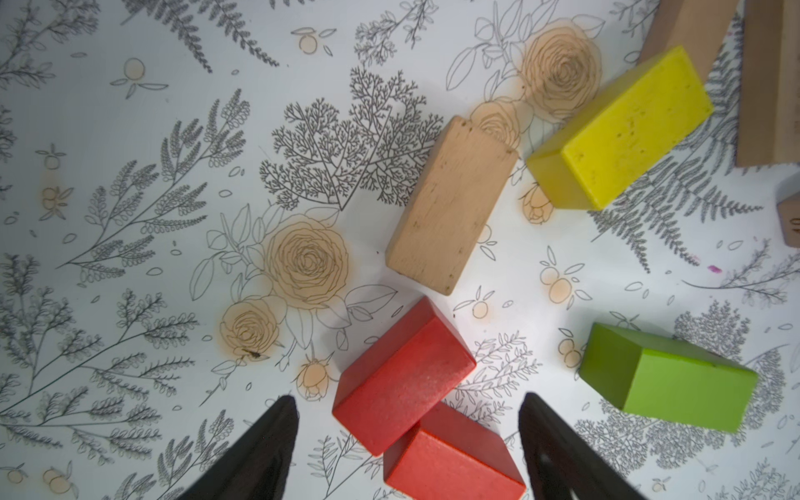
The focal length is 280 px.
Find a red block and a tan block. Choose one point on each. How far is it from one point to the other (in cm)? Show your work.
Red block: pixel (418, 361), depth ≈ 11.8 cm
Tan block: pixel (471, 162), depth ≈ 10.8 cm
Offset in the image plane ≈ 7.8 cm
Depth offset = 11.8 - 10.8 = 1.0 cm
Total distance = √(offset in the image plane² + depth offset²) = √(7.8² + 1.0²) = 7.9 cm
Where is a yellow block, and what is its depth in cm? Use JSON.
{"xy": [654, 105], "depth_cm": 10.9}
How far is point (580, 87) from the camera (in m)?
0.134
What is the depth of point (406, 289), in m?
0.141
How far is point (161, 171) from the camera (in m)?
0.124
